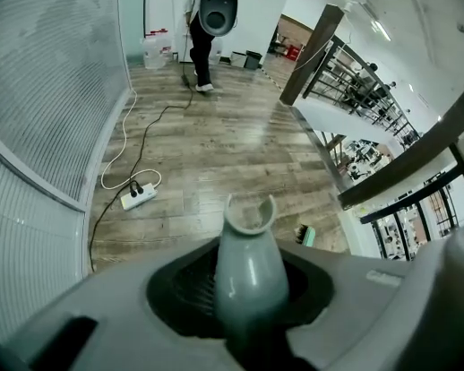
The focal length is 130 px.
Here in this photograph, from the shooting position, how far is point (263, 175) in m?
1.010

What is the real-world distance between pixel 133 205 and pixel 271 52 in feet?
20.213

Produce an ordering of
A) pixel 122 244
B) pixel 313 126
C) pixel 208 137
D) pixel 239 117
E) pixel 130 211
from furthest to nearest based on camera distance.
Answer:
pixel 313 126 > pixel 239 117 > pixel 208 137 > pixel 130 211 > pixel 122 244

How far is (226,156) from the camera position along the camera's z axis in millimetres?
1015

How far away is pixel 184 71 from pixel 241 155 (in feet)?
5.428

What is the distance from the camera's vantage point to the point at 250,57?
6.062 feet

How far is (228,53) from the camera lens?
183.0 centimetres

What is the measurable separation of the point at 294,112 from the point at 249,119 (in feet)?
2.631

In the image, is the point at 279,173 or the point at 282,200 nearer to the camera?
the point at 282,200

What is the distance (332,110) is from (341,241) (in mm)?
2231

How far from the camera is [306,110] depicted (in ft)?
5.805

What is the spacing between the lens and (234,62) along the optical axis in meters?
1.929

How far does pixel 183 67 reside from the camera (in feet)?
4.875

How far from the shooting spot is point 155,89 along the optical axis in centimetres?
121.4

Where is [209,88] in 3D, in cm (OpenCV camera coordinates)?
(-25.6, -106.6, 126.1)

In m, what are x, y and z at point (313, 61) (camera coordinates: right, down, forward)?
(0.951, -1.416, 1.045)

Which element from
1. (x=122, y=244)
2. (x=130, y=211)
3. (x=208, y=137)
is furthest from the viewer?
(x=208, y=137)

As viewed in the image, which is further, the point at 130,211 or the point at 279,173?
the point at 279,173

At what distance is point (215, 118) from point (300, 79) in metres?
1.228

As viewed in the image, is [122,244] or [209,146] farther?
[209,146]

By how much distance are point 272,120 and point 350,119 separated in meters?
2.342

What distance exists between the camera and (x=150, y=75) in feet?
4.372

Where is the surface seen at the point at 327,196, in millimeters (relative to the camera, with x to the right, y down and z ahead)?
(848, 115, 1067)
